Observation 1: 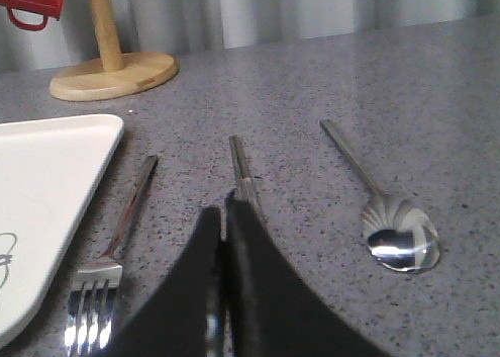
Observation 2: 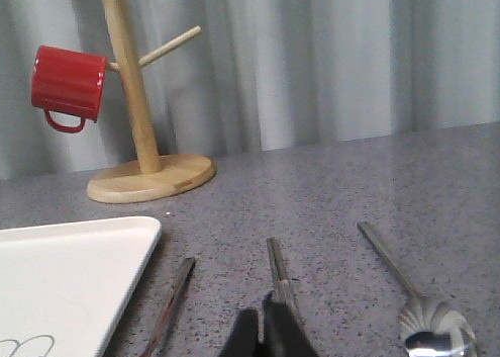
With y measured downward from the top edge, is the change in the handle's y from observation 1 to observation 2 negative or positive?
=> positive
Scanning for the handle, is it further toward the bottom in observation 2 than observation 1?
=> yes
